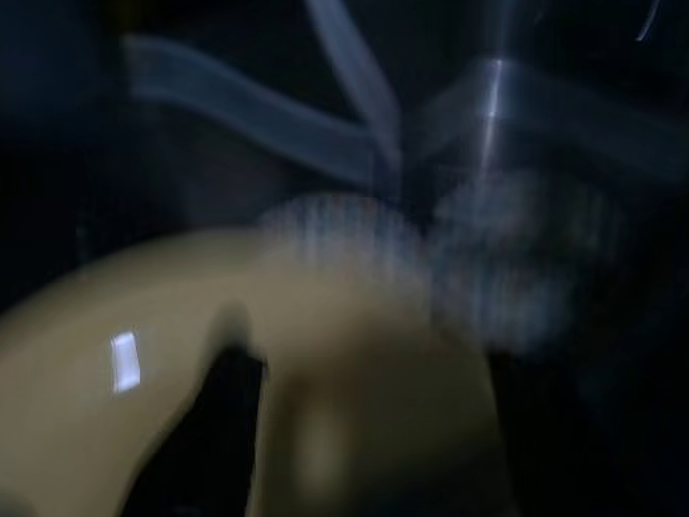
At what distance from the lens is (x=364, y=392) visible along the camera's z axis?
166 millimetres

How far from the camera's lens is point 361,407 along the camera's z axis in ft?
0.534

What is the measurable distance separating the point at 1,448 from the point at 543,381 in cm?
16.4

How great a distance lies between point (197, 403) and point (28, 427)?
115 mm

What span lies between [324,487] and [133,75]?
0.325m

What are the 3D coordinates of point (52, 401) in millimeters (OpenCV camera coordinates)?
(-95, 47, 171)

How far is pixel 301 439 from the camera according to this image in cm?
16.3

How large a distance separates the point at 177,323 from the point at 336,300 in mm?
58

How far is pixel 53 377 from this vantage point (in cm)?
17.6

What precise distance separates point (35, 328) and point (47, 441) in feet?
0.143

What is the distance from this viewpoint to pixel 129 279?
20.2cm

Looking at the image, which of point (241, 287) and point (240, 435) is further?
point (241, 287)

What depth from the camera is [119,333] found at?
0.191m

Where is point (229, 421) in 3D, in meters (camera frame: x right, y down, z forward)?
(-0.018, 0.025, 0.082)

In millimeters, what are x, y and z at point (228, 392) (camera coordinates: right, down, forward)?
(-19, 23, 89)

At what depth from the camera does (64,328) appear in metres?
0.190

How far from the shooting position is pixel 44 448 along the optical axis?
6.56 inches

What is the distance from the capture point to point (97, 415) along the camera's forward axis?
17.3 cm

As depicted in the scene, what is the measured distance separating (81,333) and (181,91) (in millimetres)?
247
